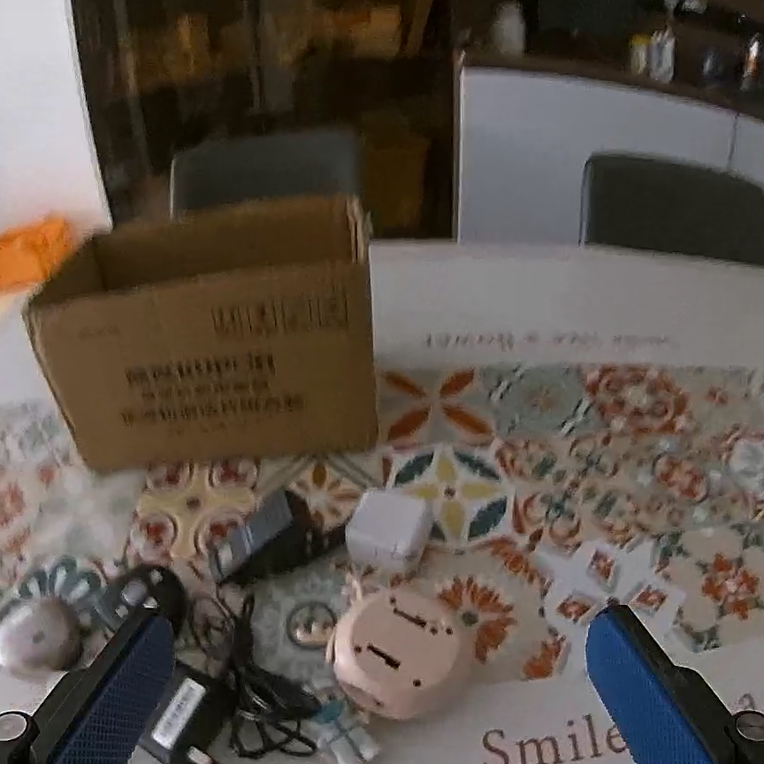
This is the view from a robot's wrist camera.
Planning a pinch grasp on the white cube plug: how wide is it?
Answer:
roughly 4.8 centimeters
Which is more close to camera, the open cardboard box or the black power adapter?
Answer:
the black power adapter
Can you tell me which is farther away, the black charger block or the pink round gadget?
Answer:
the black charger block
